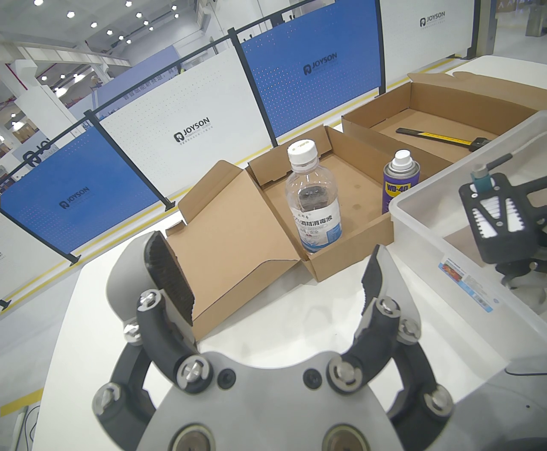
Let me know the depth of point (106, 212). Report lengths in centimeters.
around 236.2 cm
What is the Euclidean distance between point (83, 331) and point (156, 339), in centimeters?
around 53.4 cm
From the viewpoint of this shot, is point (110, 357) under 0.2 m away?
no
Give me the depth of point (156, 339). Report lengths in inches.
around 2.8 in
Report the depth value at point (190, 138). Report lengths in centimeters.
around 216.7 cm
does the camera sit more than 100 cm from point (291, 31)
yes
